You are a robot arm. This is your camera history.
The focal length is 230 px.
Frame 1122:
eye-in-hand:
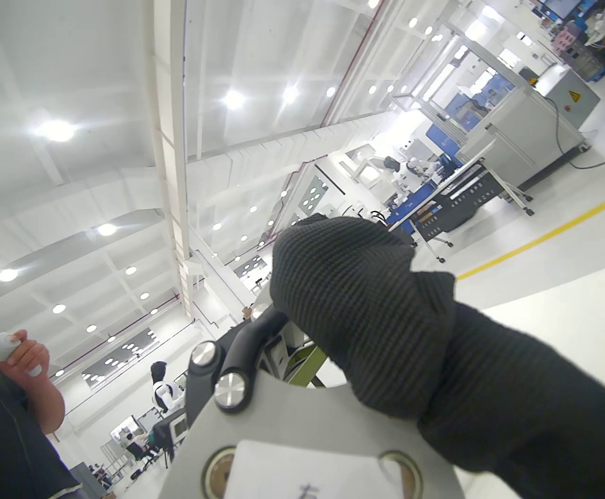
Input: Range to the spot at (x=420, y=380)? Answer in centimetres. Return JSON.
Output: {"estimate_cm": 5.9}
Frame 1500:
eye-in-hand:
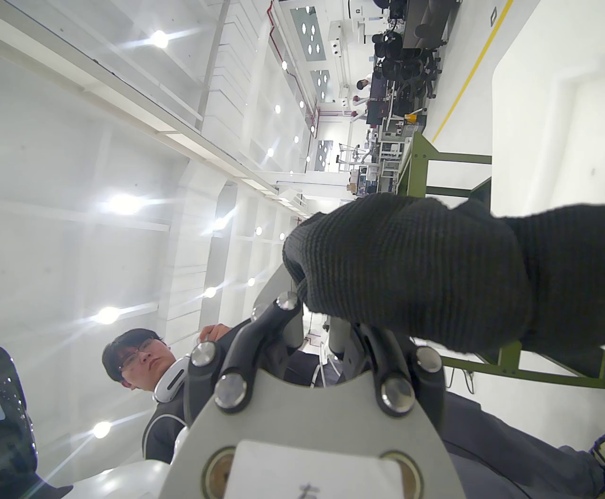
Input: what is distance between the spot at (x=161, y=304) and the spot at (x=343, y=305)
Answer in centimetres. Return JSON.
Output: {"estimate_cm": 484.8}
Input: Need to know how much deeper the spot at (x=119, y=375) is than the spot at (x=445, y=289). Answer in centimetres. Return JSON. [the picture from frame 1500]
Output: {"estimate_cm": 69.0}
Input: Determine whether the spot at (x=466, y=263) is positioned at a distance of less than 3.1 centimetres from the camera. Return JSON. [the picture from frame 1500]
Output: {"estimate": false}
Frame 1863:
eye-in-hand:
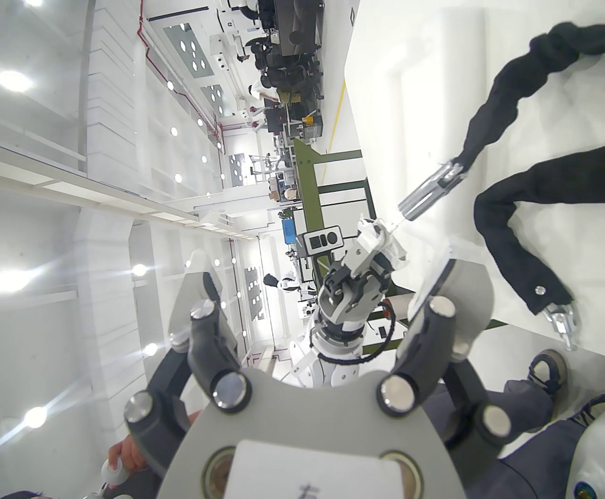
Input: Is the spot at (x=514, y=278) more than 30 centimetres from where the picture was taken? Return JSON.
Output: {"estimate": false}
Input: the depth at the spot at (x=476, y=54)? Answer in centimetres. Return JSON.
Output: {"estimate_cm": 20.5}
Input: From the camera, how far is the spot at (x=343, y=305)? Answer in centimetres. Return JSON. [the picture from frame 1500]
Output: {"estimate_cm": 8.8}
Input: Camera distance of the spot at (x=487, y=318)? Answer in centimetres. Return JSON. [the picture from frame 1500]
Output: {"estimate_cm": 7.8}
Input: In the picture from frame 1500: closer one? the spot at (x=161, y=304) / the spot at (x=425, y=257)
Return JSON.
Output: {"estimate": "spot at (x=425, y=257)"}
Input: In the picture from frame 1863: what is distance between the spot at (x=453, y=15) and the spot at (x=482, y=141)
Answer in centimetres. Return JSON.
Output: {"estimate_cm": 12.9}
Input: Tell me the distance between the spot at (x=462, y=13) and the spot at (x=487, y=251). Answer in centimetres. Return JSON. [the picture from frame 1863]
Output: {"estimate_cm": 23.9}
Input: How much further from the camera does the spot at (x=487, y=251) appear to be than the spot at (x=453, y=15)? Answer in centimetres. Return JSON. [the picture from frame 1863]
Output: {"estimate_cm": 6.2}
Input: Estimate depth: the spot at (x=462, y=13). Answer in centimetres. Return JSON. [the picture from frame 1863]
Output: {"estimate_cm": 19.3}
